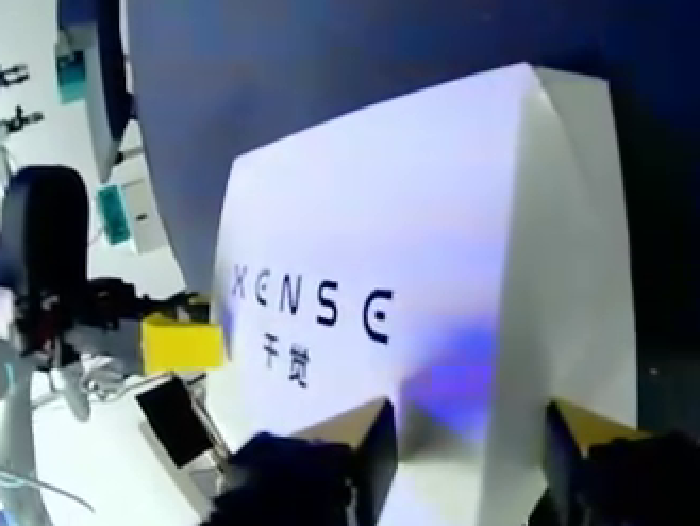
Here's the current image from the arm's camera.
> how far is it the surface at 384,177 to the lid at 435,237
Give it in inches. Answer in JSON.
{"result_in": 1.1}
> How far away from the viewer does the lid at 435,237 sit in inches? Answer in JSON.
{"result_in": 4.5}
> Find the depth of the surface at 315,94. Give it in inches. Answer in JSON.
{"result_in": 9.1}
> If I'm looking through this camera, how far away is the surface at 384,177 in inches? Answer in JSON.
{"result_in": 5.2}
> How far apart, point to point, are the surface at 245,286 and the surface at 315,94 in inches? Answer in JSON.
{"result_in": 4.3}
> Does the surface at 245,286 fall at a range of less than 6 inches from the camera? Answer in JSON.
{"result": false}
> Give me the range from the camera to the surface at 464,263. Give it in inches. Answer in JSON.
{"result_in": 4.1}
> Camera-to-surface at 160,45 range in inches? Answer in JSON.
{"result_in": 18.5}
